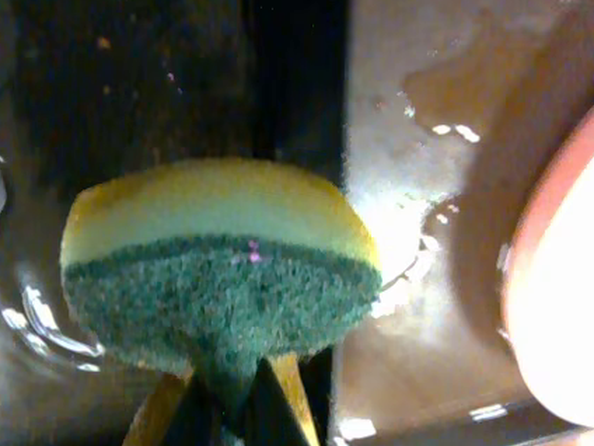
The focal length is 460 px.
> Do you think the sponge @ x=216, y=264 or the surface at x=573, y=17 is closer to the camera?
the sponge @ x=216, y=264
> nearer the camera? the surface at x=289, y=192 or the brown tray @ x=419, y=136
the surface at x=289, y=192
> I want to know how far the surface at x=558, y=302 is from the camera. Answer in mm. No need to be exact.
approx. 182 millimeters
